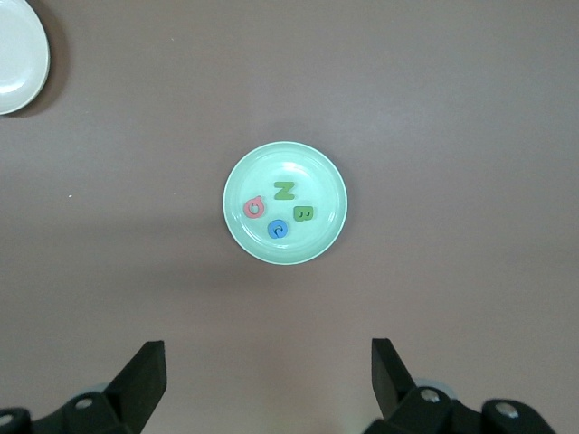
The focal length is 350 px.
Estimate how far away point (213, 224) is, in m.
0.592
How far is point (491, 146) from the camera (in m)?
0.560
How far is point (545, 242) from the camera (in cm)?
58.1
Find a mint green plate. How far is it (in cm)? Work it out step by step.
Location: (284, 194)
Edges: (223, 203), (346, 203)
Size in pixels = 346 − 223 = 123 px
Physical size ≈ 19.7 cm
Distance from the camera = focal length × physical size ÷ size in pixels = 350 × 19.7 ÷ 123 = 56.1 cm
